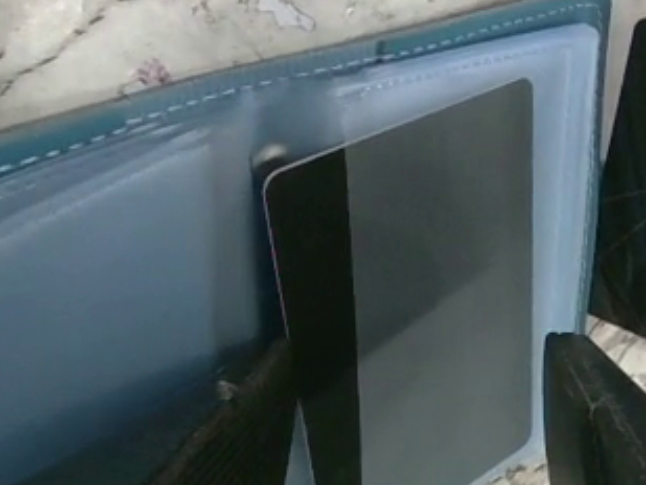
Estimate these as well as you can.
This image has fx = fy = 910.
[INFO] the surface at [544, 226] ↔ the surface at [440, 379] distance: 36 mm.
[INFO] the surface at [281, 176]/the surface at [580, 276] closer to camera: The surface at [281, 176].
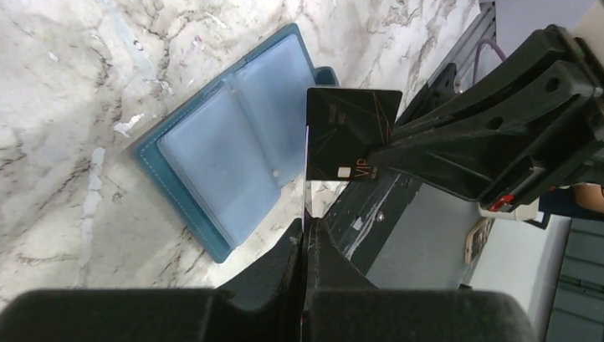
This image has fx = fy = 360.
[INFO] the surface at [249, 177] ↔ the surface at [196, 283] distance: 82 mm.
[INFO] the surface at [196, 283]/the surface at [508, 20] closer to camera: The surface at [196, 283].
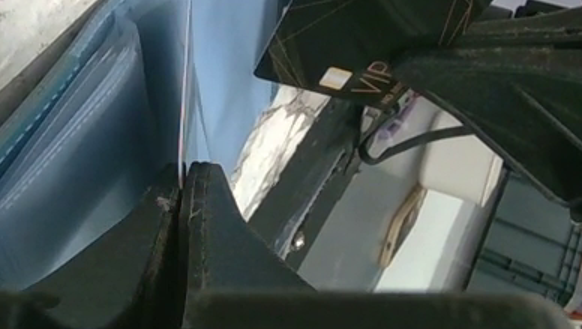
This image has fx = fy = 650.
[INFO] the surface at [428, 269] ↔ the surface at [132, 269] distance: 2632 mm.
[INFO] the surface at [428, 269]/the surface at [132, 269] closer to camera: The surface at [132, 269].
